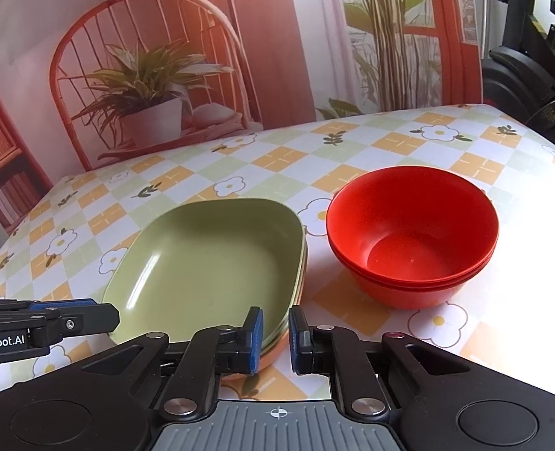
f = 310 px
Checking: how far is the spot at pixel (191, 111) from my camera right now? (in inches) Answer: Roughly 24.7 inches.
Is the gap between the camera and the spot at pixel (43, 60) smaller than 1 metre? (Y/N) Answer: Y
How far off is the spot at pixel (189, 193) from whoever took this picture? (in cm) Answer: Roughly 41.0 centimetres.
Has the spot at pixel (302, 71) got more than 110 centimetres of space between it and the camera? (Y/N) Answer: N
